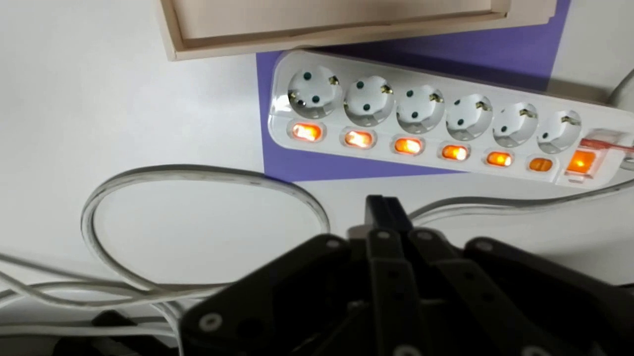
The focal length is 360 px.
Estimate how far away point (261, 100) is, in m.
0.30
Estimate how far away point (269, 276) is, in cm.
10.2
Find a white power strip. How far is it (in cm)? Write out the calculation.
Position in the image: (438, 132)
Opposite edges: (445, 169), (458, 80)
Size in pixels = sqrt((458 - 445)^2 + (169 - 80)^2) = 90 px
Actual size: about 7.4 cm
Depth = focal length * actual size / size in pixels = 360 * 7.4 / 90 = 29.6 cm
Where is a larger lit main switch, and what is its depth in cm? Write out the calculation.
Position in the image: (580, 162)
Opposite edges: (576, 174), (587, 151)
Size in pixels = sqrt((587 - 576)^2 + (174 - 151)^2) = 25 px
Actual size: about 2.2 cm
Depth = focal length * actual size / size in pixels = 360 * 2.2 / 25 = 31.7 cm
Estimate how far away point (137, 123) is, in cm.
29.6
